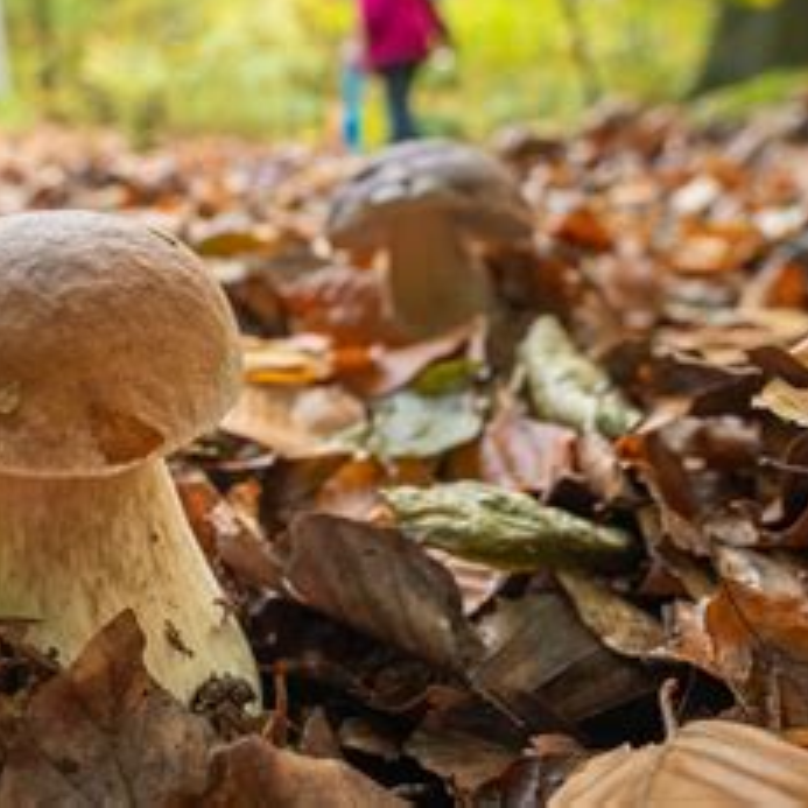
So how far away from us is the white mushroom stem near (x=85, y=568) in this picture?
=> 34.9 centimetres.
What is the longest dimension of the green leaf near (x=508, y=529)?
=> 7.4 centimetres.
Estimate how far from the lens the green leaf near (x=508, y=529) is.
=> 39.4 centimetres.
